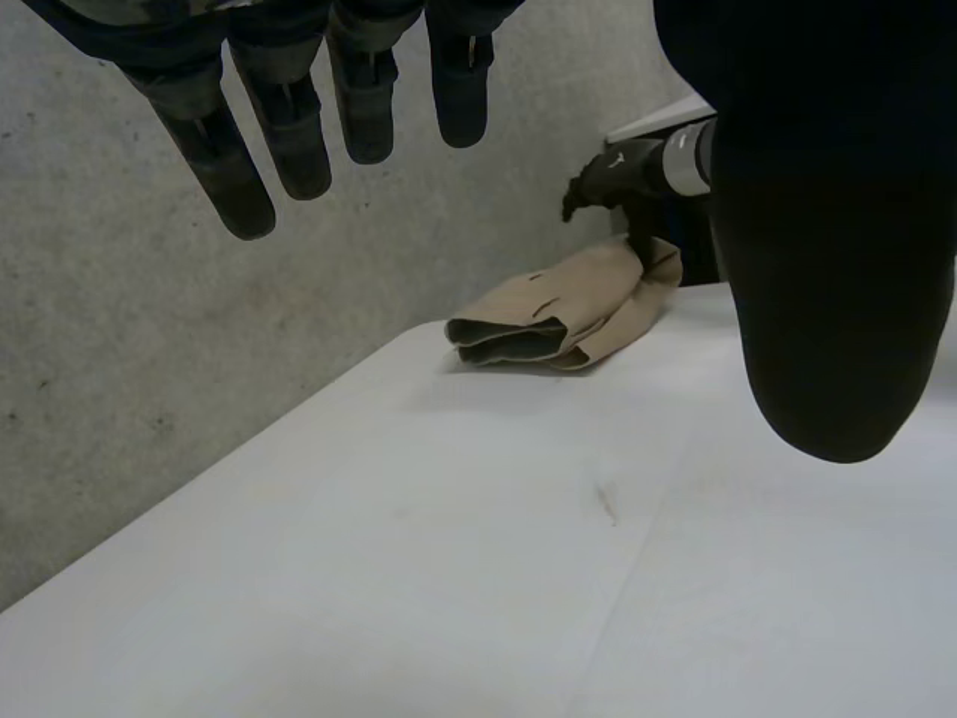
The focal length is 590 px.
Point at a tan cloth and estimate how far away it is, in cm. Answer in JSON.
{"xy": [570, 314], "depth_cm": 56.7}
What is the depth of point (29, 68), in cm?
56.9
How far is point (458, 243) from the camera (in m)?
1.107
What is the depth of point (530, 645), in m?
0.304
